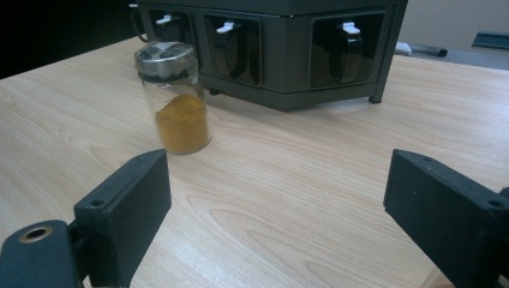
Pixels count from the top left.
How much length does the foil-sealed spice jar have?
4.6 inches.
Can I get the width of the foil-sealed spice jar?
2.2 inches.
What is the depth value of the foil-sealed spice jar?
9.1 inches.
